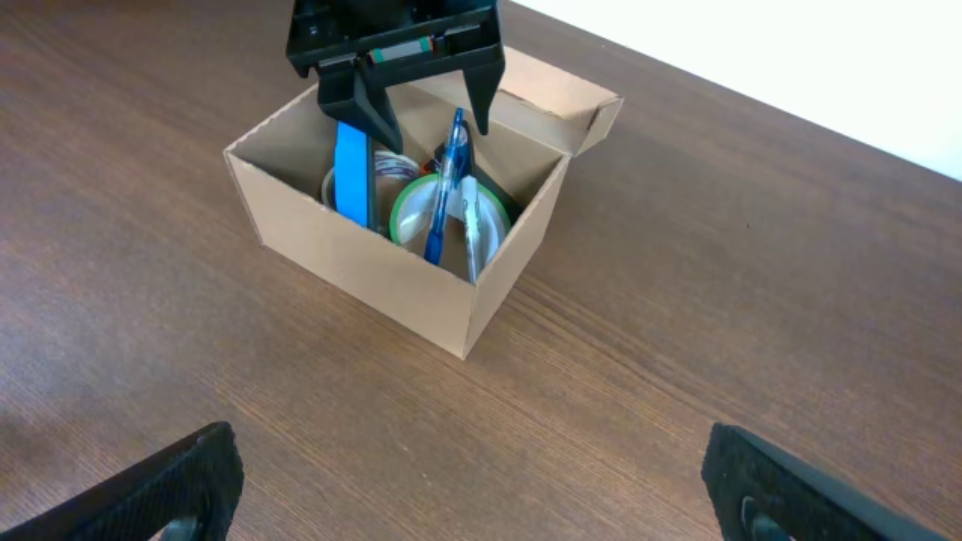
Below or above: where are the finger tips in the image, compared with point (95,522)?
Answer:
The finger tips appear above point (95,522) in the image.
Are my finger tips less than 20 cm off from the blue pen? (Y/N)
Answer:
N.
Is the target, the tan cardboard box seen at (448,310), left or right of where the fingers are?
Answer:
The answer is left.
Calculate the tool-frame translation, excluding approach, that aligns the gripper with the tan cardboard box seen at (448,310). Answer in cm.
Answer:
Move the gripper 2 cm to the left and 8 cm down.
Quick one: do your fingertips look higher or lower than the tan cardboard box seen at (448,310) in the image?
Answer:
In the image, the fingertips appear lower than the tan cardboard box seen at (448,310).
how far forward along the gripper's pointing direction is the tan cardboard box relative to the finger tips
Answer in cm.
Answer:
Close to 20 cm.
